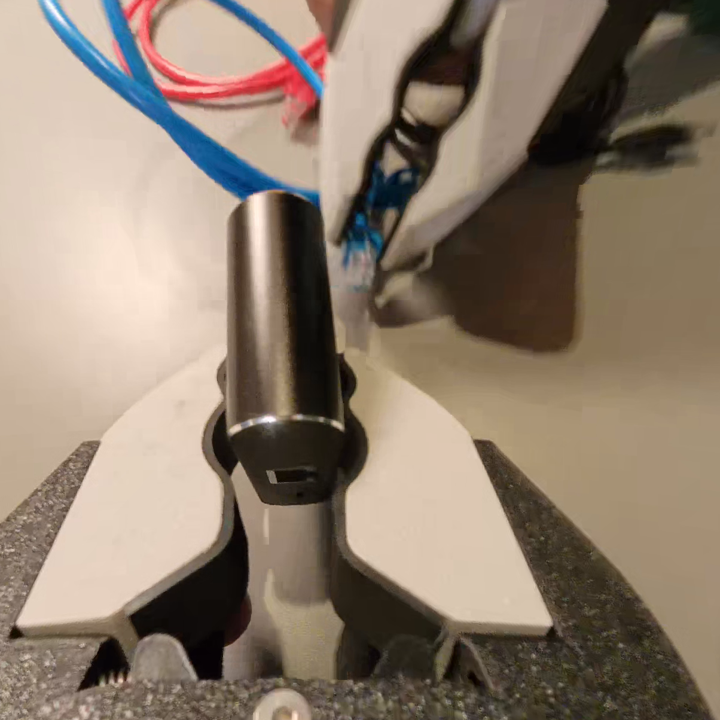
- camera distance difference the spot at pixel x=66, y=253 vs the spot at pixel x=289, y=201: 111 millimeters
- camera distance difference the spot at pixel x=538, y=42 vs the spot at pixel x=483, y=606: 91 millimeters
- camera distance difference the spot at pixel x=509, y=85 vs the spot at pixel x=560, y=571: 86 millimeters
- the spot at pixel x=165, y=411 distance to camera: 95 millimeters
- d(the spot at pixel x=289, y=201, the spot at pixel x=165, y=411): 50 millimeters
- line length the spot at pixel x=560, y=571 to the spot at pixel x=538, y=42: 149 millimeters
